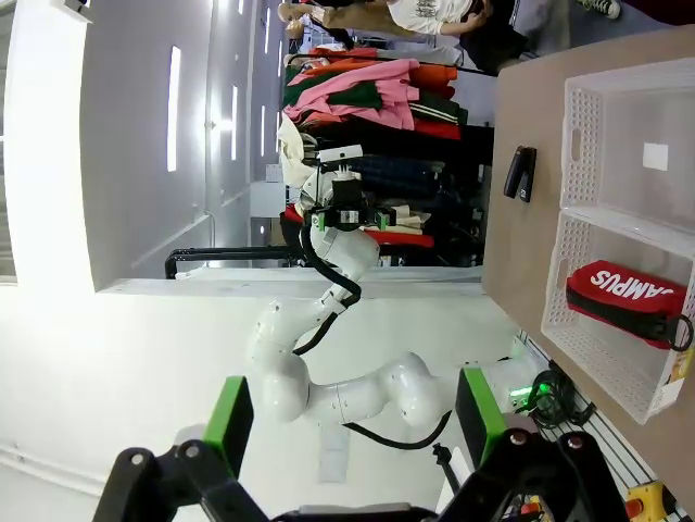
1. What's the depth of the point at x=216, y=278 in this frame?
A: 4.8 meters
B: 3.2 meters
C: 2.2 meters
C: 2.2 meters
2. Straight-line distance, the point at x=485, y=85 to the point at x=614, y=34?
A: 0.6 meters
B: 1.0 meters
B: 1.0 meters
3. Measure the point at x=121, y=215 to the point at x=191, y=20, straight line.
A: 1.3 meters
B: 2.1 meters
B: 2.1 meters
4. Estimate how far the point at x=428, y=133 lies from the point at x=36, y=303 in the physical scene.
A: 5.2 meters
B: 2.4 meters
B: 2.4 meters
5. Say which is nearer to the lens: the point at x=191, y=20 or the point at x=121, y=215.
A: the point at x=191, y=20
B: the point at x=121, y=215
B: the point at x=121, y=215
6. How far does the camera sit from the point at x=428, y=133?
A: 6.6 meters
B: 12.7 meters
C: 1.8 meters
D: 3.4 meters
C: 1.8 meters
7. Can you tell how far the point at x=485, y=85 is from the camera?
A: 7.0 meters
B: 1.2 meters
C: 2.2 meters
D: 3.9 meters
C: 2.2 meters
